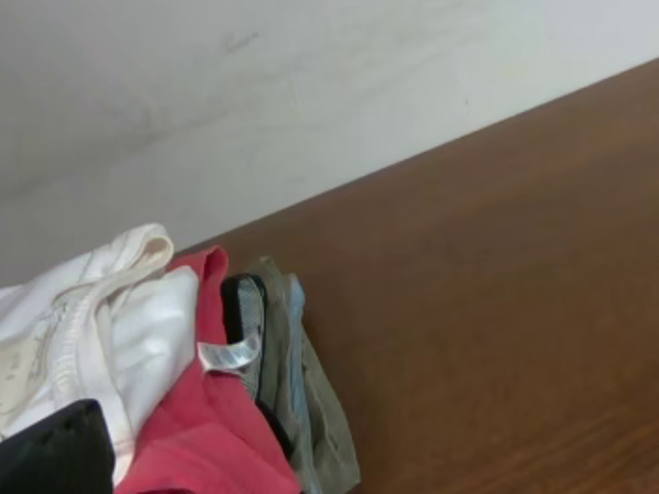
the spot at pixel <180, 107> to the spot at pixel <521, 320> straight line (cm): 38
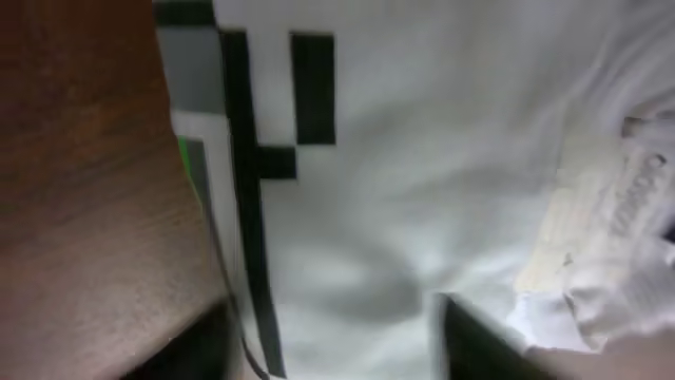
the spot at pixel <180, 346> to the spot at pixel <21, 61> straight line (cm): 10
